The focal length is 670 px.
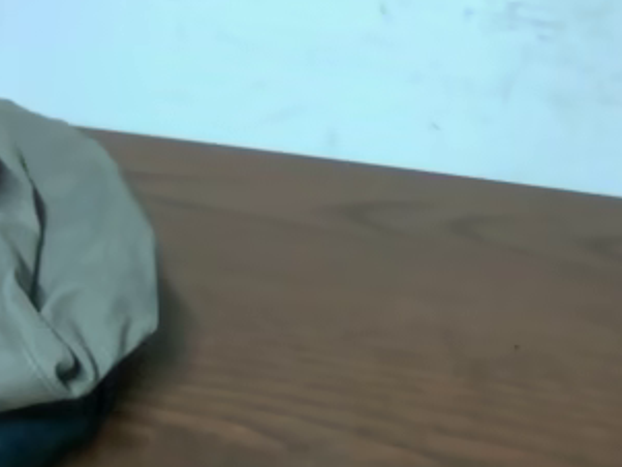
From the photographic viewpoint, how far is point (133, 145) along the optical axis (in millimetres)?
622

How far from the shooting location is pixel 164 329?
15.60 inches

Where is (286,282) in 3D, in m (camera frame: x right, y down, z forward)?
(-0.015, 0.032, 0.445)

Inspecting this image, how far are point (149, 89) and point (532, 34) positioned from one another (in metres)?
0.332

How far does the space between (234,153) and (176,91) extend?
72mm

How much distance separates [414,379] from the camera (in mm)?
366

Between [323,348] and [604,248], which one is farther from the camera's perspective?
[604,248]

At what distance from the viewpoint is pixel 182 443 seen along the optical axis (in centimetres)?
32.1

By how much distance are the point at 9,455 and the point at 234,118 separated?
1.350 ft

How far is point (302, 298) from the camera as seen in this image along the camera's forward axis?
42.9 cm

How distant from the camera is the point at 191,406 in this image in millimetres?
342

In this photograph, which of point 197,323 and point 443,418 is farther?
point 197,323

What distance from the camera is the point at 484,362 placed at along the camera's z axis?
380mm

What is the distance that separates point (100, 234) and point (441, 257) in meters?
0.257

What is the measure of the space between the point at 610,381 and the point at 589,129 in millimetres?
283

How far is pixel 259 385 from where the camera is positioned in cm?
35.7

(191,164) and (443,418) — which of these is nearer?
(443,418)

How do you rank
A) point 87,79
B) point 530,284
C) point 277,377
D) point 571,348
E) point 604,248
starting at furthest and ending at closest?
point 87,79 → point 604,248 → point 530,284 → point 571,348 → point 277,377

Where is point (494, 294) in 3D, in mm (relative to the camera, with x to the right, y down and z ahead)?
(125, 41, 444)

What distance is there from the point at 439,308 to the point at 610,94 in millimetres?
277

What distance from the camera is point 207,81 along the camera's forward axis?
616 millimetres

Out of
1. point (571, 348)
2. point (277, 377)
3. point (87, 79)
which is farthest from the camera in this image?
point (87, 79)

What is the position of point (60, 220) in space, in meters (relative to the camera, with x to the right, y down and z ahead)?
(-0.105, -0.005, 0.309)
